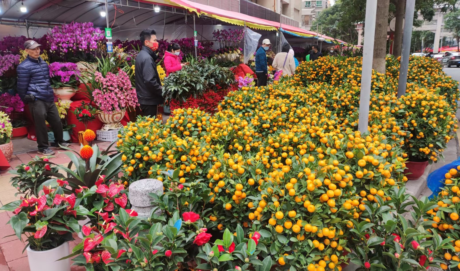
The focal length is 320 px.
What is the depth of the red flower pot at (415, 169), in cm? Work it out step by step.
Edges: (405, 163), (428, 163)
Actual size ≈ 33.4 cm
Size in the image = 428 - 405 = 23 px
Distance from the camera = focal length × actual size / size in the image = 320 × 33.4 / 23 = 464.7 cm
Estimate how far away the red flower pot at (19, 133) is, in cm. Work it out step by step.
Edges: (11, 132), (27, 132)
Actual size ≈ 32.2 cm
Size in the image = 27 - 11 = 16 px
Distance from the camera = focal length × actual size / size in the image = 320 × 32.2 / 16 = 644.0 cm
